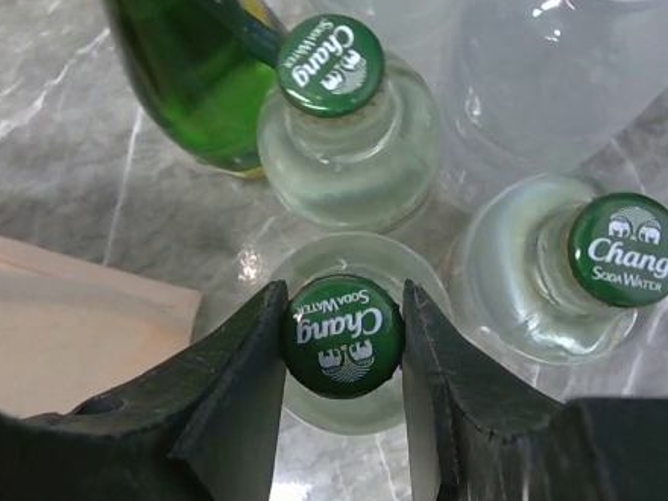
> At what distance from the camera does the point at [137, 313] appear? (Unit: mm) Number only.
266
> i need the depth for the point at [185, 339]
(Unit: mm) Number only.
308
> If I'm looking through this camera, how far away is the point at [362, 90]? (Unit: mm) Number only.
142
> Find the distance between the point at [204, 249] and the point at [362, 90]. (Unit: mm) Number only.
195
